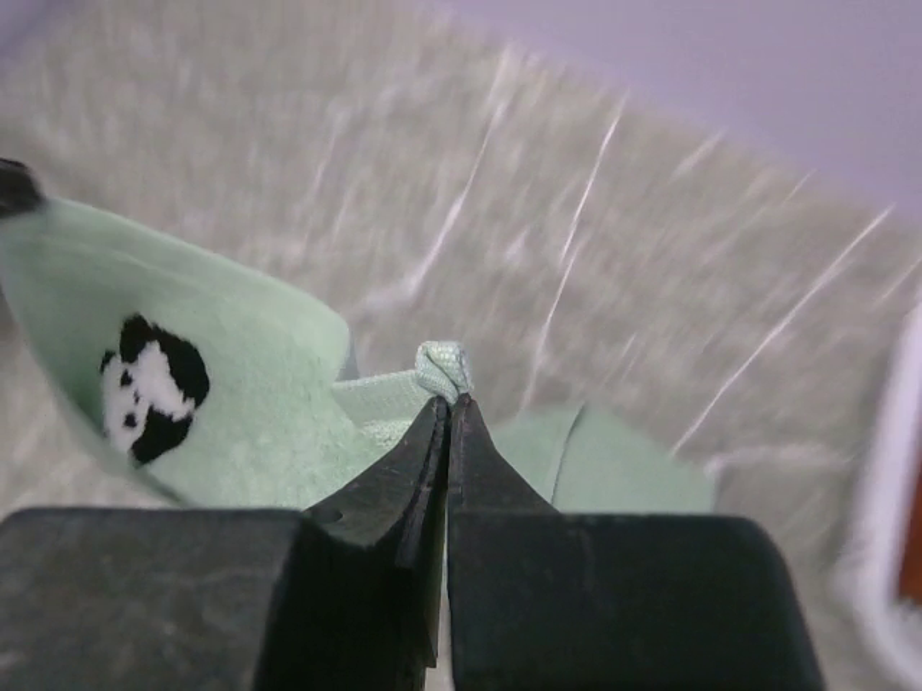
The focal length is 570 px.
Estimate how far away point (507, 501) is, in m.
0.082
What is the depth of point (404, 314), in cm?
45.0
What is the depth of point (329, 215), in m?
0.483
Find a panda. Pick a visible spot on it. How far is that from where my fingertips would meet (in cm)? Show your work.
Where the fingertips would meet: at (451, 413), depth ~ 14.9 cm
Panda: at (154, 380), depth ~ 23.4 cm
Forward = object depth - fingertip depth = 23.4 - 14.9 = 8.5 cm
Right of the fingertips ~ -12.7 cm
Down from the fingertips ~ -0.3 cm
Straight-line distance = sqrt(forward**2 + right**2 + down**2) = sqrt(8.5**2 + (-12.7)**2 + (-0.3)**2) = 15.3 cm
